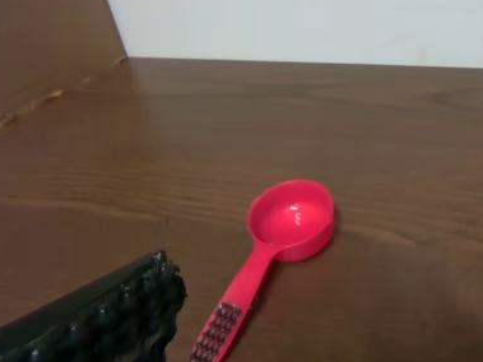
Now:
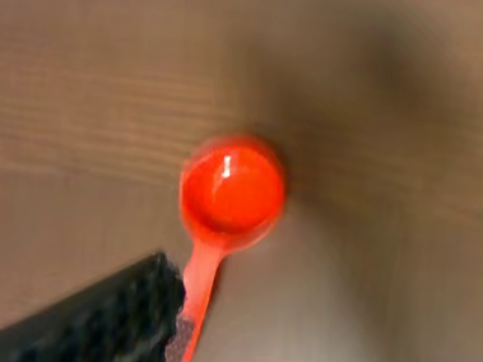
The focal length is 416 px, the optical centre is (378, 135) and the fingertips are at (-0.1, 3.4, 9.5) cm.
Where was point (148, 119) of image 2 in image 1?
[229, 188]
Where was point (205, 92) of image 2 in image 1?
[277, 173]
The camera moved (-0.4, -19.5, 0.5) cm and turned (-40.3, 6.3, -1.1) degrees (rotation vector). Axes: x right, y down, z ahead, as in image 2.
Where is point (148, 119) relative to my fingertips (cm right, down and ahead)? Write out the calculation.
Match in image 1: (229, 188)
Lens distortion: small
With the camera's turn undone = (229, 188) rotated by (40.3, -6.3, 1.1) degrees = (140, -147)
Disparity in y = -147 - 119 = -266 px
Pixels from centre = -147 - 135 = -282 px
Depth = (focal length × move down - pixels from centre × move ahead) / disparity = (416 × (-19.5) - (-282) × 0.5) / (-266) = (-8112 - (-141)) / (-266) = -7971 / (-266) = 30.0 cm
Right of the camera = (x - centre x) × depth / focal length = (148 - 378) × 30.0 / 416 = -16.6 cm
Down from the camera = (y - centre y) × depth / focal length = (119 - 135) × 30.0 / 416 = -1.2 cm
Offset = (right, down, depth) - fingertips = (-16.6, -1.2, 30.0) - (-0.1, 3.4, 9.5) = (-16.5, -4.6, 20.5) cm
Between the fingers? no
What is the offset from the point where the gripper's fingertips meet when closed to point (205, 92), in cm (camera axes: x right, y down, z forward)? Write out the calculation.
Match in image 1: (277, 173)
Lens distortion: small
With the camera's turn undone = (277, 173) rotated by (40.3, -6.3, 1.1) degrees = (199, -166)
Disparity in y = -166 - 92 = -258 px
Pixels from centre = -166 - 135 = -301 px
Depth = (focal length × move down - pixels from centre × move ahead) / disparity = (416 × (-19.5) - (-301) × 0.5) / (-258) = (-8112 - (-150.5)) / (-258) = -7961.5 / (-258) = 30.9 cm
Right of the camera = (x - centre x) × depth / focal length = (205 - 378) × 30.9 / 416 = -12.9 cm
Down from the camera = (y - centre y) × depth / focal length = (92 - 135) × 30.9 / 416 = -3.2 cm
Offset = (right, down, depth) - fingertips = (-12.9, -3.2, 30.9) - (-0.1, 3.4, 9.5) = (-12.8, -6.6, 21.4) cm
Between the fingers? no
